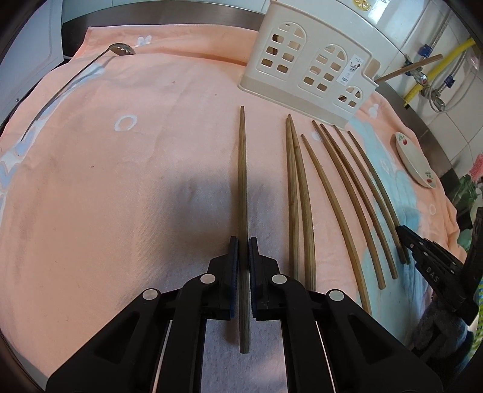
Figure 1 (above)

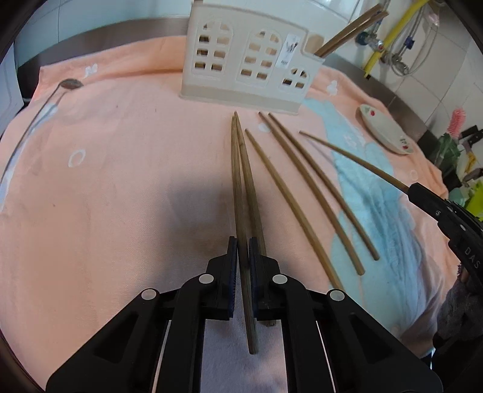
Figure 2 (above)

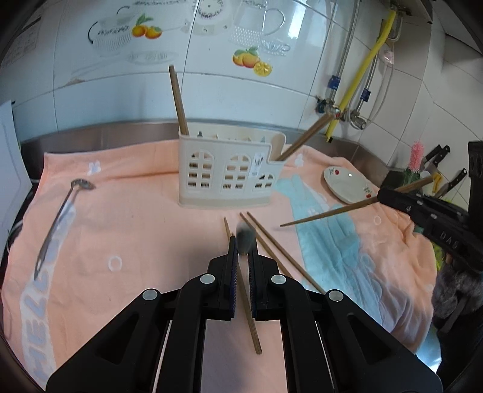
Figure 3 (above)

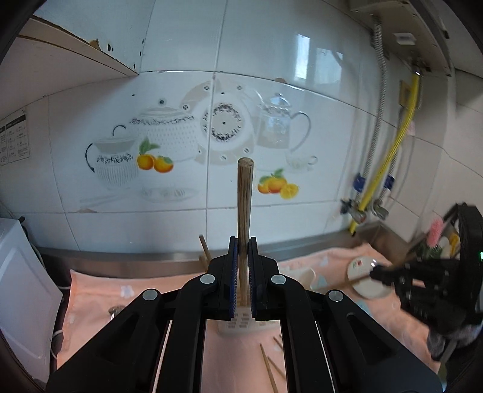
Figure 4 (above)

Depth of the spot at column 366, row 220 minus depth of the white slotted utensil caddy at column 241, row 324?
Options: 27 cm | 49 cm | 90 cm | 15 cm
27 cm

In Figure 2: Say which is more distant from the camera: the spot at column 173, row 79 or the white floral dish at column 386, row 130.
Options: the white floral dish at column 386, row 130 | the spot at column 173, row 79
the white floral dish at column 386, row 130

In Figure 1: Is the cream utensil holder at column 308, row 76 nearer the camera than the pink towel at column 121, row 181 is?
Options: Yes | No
No

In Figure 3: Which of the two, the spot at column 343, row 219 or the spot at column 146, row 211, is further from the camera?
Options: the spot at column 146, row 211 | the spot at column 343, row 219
the spot at column 343, row 219

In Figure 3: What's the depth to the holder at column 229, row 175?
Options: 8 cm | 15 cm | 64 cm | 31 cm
31 cm

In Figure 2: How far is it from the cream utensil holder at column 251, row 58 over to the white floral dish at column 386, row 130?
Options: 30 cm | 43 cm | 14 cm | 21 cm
43 cm

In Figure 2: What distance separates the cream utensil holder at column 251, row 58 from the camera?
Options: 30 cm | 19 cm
19 cm

